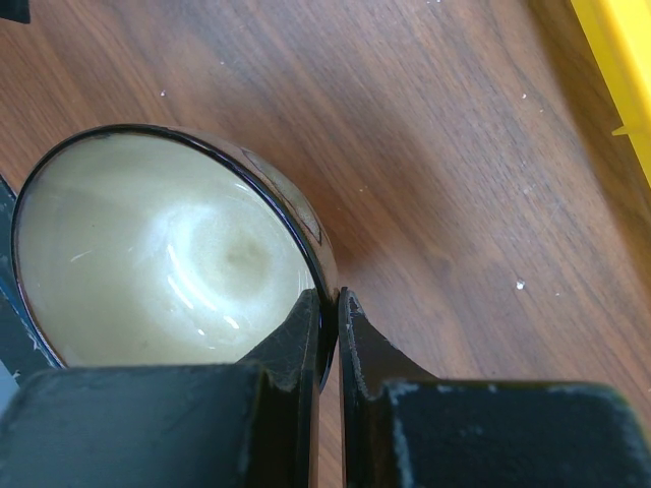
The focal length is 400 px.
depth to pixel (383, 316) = 10 inches
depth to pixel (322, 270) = 5 inches
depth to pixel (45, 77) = 11 inches
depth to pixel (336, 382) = 11 inches
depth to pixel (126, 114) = 11 inches
